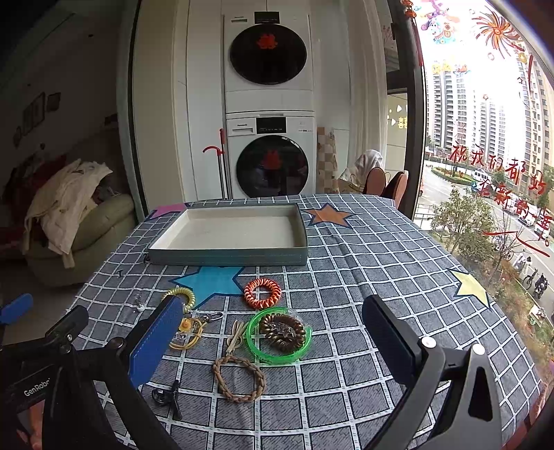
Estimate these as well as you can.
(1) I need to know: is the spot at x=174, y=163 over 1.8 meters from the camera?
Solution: no
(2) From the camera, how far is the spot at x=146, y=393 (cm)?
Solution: 15 centimeters
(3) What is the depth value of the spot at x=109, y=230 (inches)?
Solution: 35 inches
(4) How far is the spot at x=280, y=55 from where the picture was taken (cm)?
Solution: 100 centimeters
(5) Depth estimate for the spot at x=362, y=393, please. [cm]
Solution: 16 centimeters
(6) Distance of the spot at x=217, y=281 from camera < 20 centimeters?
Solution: no
